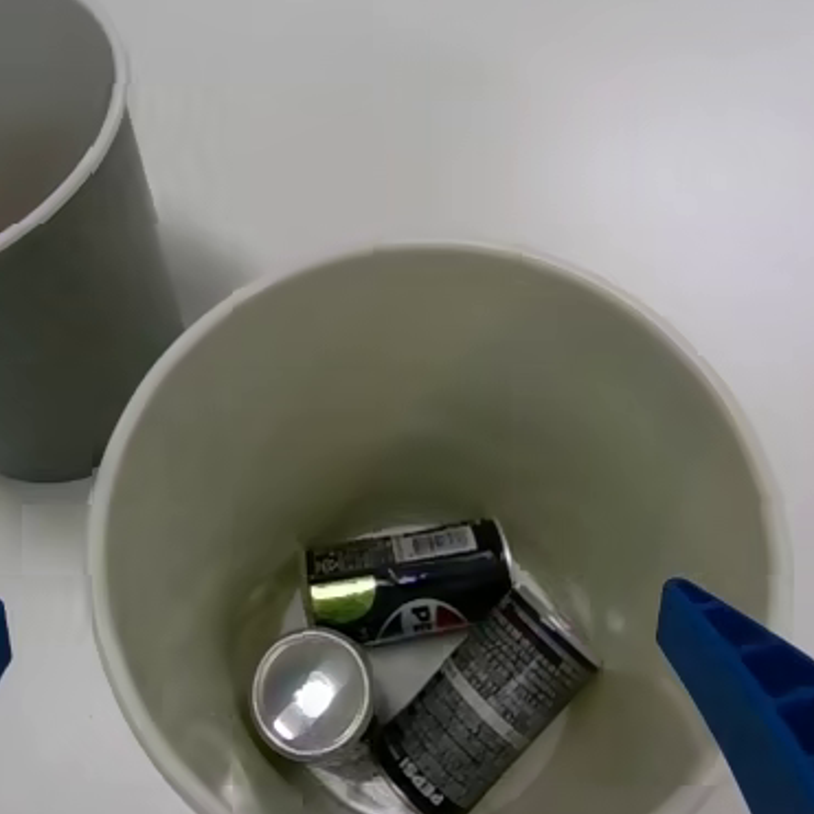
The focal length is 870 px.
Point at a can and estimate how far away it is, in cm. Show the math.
Pixel: (523, 668)
Edge pixels: (403, 794), (563, 622)
Size in the image = sqrt((563 - 403)**2 + (794 - 622)**2) = 235 px
Actual size ~ 10.0 cm
Distance = focal length * actual size / size in the image = 870 * 10.0 / 235 = 37.0 cm
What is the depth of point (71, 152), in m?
0.481
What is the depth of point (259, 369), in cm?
32.7
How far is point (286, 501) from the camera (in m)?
0.406
